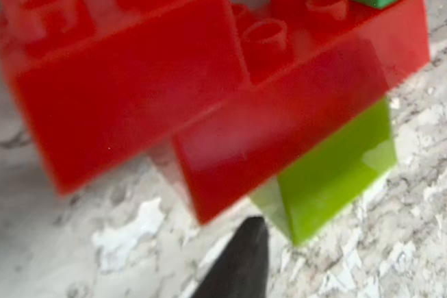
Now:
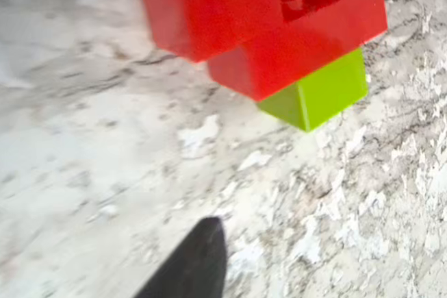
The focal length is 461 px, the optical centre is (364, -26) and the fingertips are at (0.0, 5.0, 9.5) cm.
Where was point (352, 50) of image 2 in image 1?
[373, 102]
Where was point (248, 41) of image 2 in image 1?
[185, 130]
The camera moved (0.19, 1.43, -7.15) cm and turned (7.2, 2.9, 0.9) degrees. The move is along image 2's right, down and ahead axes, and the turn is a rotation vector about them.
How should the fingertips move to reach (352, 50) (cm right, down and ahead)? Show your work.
In image 1: (373, 102)
Lens distortion: small
Without the rotation = (373, 102) rotated by (-7.2, -2.9, -0.9) degrees = (352, 167)
Disparity in y = 167 - 50 = 117 px
Pixels from centre = 167 - (-26) = 193 px
Depth = (focal length * move down - pixels from centre * move ahead) / disparity = (461 * 1.43 - 193 * (-7.15)) / 117 = (659.23 - (-1379.95)) / 117 = 2039.18 / 117 = 17.4 cm
Right of the camera ~ -0.5 cm
Down from the camera ~ 2.7 cm
Offset = (right, down, depth) - fingertips = (-0.5, 2.7, 17.4) - (0.0, 5.0, 9.5) = (-0.5, -2.3, 7.9) cm
Between the fingers? no
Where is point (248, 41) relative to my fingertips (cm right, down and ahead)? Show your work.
In image 1: (185, 130)
Lens distortion: small
Without the rotation = (185, 130) rotated by (-7.2, -2.9, -0.9) degrees = (150, 205)
Disparity in y = 205 - 41 = 164 px
Pixels from centre = 205 - (-26) = 231 px
Depth = (focal length * move down - pixels from centre * move ahead) / disparity = (461 * 1.43 - 231 * (-7.15)) / 164 = (659.23 - (-1651.65)) / 164 = 2310.88 / 164 = 14.1 cm
Right of the camera ~ -3.5 cm
Down from the camera ~ 1.9 cm
Offset = (right, down, depth) - fingertips = (-3.5, 1.9, 14.1) - (0.0, 5.0, 9.5) = (-3.5, -3.1, 4.6) cm
Between the fingers? no
